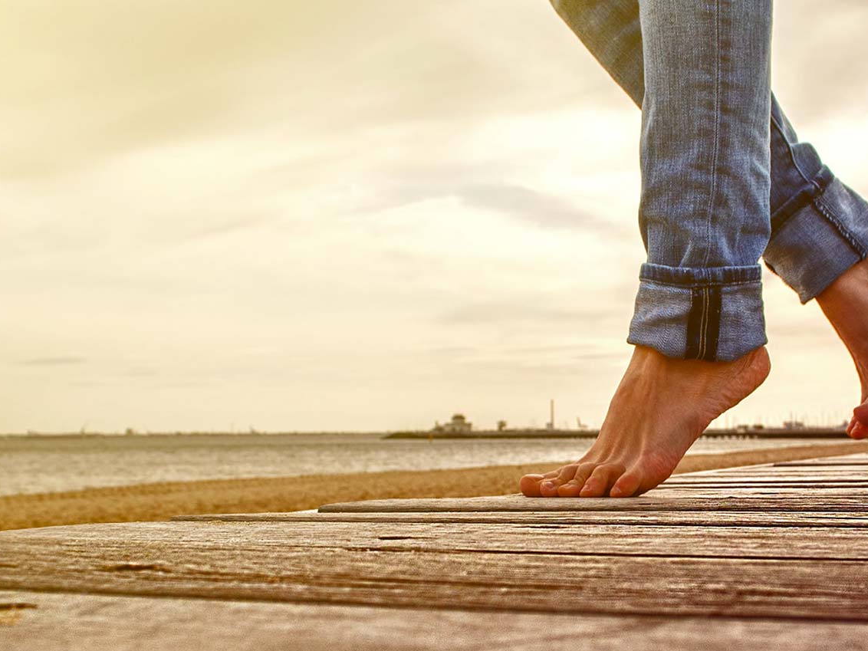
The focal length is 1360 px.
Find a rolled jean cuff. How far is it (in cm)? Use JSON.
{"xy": [699, 312], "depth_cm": 126.7}
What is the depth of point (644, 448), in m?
1.300
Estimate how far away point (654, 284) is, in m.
1.274
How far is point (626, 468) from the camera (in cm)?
130.4
